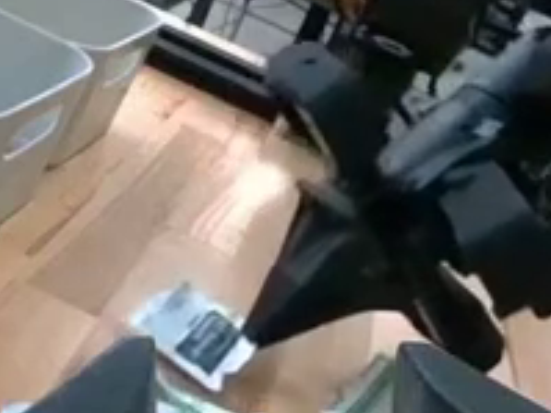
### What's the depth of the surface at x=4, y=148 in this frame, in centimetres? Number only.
38.2

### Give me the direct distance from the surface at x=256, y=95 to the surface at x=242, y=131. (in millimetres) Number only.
62

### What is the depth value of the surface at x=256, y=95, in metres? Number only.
0.763

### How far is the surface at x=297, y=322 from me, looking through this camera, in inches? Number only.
16.6

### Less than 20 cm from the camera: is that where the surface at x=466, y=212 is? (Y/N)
N

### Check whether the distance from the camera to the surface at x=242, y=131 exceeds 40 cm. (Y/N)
Y

